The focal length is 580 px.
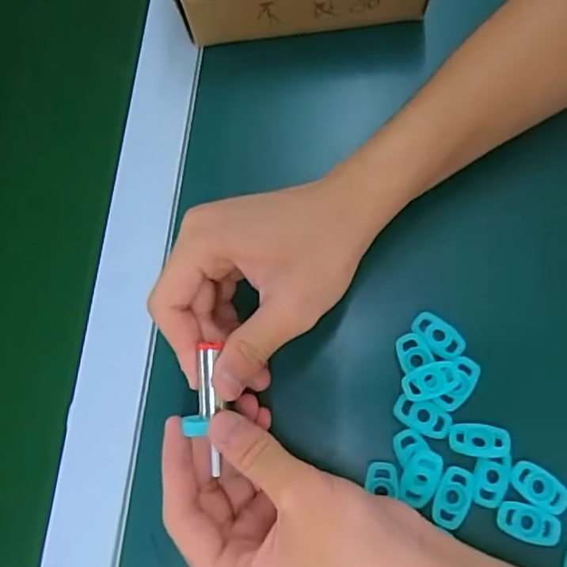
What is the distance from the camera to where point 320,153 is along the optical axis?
48.6cm

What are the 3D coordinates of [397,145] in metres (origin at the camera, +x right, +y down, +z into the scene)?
(0.058, -0.070, 0.298)

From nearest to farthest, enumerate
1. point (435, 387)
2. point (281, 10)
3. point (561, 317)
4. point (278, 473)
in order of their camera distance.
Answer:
point (278, 473) → point (435, 387) → point (281, 10) → point (561, 317)

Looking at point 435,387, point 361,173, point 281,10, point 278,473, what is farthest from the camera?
point 281,10

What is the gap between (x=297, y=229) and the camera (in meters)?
0.280

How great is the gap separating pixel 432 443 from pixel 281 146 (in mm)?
265

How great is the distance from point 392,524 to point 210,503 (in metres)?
0.091

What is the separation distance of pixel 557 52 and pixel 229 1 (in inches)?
7.49

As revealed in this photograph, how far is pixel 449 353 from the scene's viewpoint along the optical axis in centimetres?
33.7

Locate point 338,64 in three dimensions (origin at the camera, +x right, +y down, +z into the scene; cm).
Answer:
(4.0, -15.8, 42.2)

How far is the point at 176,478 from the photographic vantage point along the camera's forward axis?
0.897 feet

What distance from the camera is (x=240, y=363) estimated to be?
0.277 metres

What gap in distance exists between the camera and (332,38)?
404mm

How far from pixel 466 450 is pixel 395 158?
0.534ft

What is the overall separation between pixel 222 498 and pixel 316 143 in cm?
29.4

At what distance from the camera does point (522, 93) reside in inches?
12.62

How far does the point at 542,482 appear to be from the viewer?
1.044 feet

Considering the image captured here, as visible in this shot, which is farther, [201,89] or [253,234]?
[201,89]

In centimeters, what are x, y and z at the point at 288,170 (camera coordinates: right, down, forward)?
(0.4, -9.6, 49.5)

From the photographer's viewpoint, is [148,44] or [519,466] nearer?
[519,466]

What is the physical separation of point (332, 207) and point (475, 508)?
18.0 cm

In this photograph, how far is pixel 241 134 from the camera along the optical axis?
0.463 meters
